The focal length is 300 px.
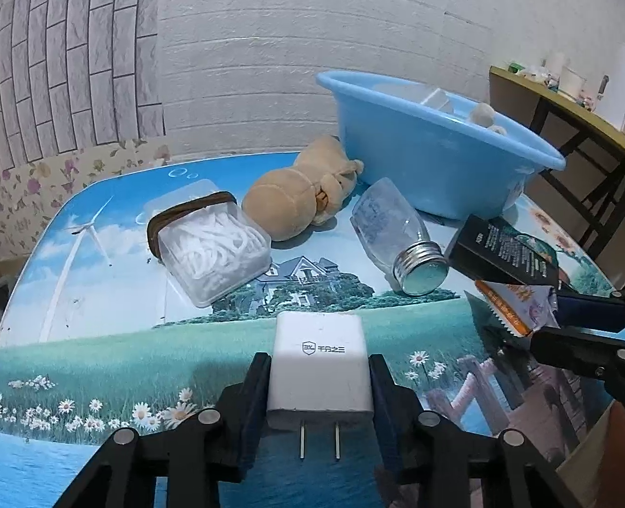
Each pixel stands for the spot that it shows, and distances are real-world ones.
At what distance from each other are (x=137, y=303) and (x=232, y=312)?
0.194 feet

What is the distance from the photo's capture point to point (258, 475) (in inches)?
3.47

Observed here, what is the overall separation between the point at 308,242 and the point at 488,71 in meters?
0.85

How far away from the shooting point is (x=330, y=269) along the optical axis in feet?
0.58

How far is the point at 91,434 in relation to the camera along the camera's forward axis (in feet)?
0.28

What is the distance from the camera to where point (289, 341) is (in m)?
0.11

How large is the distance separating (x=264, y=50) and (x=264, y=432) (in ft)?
2.36

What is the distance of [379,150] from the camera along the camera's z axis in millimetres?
214

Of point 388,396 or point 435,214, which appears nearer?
point 388,396

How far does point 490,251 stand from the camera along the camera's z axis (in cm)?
17.2

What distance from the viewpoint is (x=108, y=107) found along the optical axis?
0.55 meters

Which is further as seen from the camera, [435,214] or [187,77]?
[187,77]

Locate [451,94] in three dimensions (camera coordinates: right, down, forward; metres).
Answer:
(0.184, -0.221, 0.324)

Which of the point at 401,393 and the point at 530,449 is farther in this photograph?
the point at 401,393

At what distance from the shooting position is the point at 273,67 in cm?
59.4

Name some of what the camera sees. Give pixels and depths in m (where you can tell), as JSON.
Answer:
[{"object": "white charger plug", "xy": [319, 372], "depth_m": 0.099}, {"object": "side table", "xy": [602, 123]}, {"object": "picture-printed table", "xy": [123, 366], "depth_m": 0.116}, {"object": "lidded glass jar", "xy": [391, 237]}, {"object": "tan plush toy", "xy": [295, 194], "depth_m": 0.167}]

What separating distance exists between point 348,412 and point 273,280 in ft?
0.31

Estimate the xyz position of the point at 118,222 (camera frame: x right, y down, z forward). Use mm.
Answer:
(-158, -29, 203)
